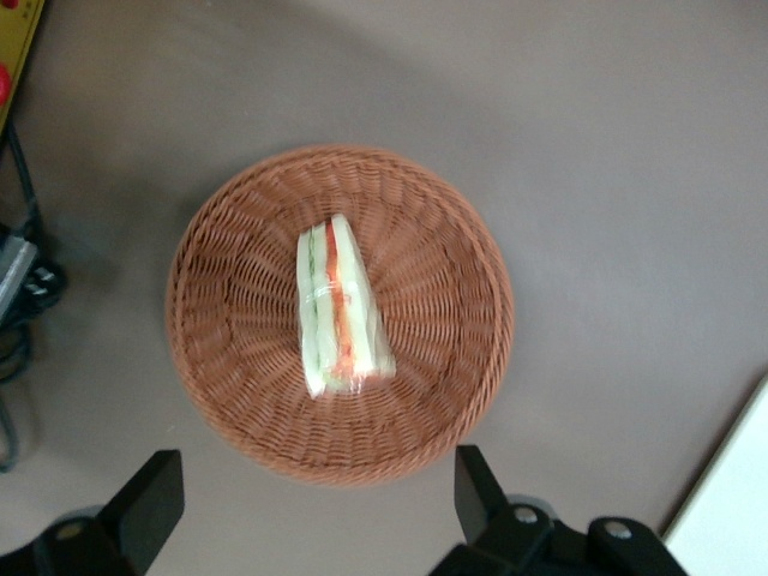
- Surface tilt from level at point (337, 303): 39°
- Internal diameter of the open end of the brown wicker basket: 274 mm
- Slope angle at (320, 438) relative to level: 56°
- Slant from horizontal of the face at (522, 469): 0°
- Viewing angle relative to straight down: 9°
